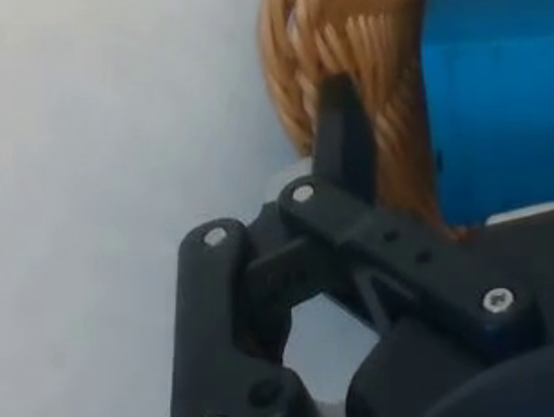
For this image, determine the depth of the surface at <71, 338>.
about 40.4cm
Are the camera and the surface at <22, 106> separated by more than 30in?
no
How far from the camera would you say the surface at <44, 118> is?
about 35.6cm
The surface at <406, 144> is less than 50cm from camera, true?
yes
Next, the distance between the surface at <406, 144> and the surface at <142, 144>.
about 9.8cm
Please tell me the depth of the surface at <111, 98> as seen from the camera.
about 34.7cm
